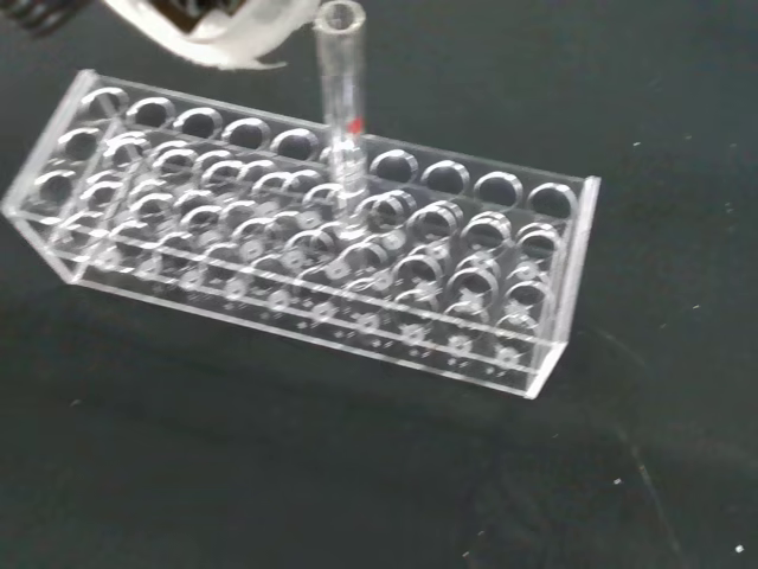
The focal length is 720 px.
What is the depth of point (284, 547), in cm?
32.6
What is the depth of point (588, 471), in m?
0.339
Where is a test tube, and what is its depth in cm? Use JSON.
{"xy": [344, 109], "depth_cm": 29.4}
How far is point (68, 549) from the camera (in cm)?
32.7
